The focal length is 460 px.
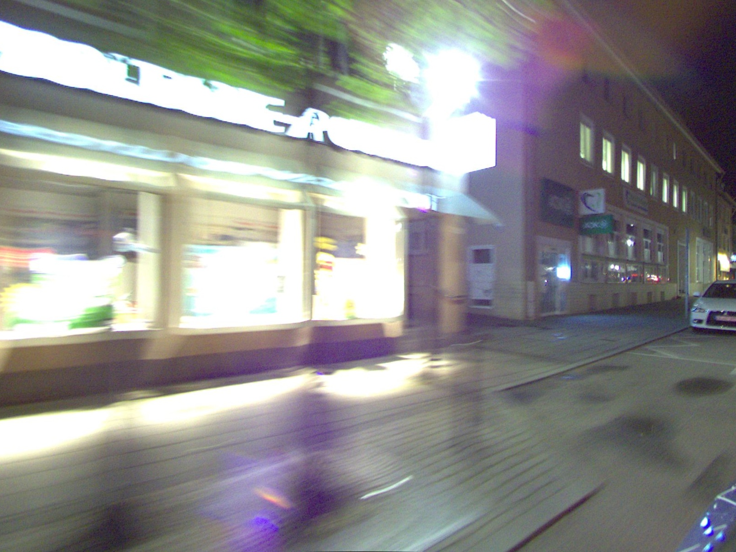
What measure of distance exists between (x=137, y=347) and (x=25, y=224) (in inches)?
212

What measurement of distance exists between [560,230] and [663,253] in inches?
608

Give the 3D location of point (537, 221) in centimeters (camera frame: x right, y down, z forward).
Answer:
(568, -176, 1540)

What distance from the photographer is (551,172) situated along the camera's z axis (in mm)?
16205

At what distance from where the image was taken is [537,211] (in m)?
15.4

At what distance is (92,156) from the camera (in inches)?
202

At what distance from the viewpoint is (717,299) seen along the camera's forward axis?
12.7 m

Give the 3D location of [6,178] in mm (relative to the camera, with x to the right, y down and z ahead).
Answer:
(-3921, -1014, 4912)

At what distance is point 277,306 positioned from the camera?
692 cm

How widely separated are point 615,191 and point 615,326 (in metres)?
10.4

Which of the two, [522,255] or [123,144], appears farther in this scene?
[522,255]

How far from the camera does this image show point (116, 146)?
217 inches

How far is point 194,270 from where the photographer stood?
618cm

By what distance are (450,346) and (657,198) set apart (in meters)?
23.5

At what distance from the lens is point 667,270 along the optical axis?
2792 centimetres

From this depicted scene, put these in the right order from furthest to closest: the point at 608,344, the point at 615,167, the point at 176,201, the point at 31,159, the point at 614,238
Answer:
1. the point at 614,238
2. the point at 615,167
3. the point at 608,344
4. the point at 176,201
5. the point at 31,159

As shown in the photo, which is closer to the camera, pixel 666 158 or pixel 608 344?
pixel 608 344

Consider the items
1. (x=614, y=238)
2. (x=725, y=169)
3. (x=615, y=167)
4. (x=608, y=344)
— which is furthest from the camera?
(x=725, y=169)

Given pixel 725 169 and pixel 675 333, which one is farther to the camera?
pixel 725 169

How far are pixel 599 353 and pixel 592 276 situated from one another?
36.1 ft

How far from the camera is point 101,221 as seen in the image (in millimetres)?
9247

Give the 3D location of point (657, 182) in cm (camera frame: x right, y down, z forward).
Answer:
(1701, -528, 2692)

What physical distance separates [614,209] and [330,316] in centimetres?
1877
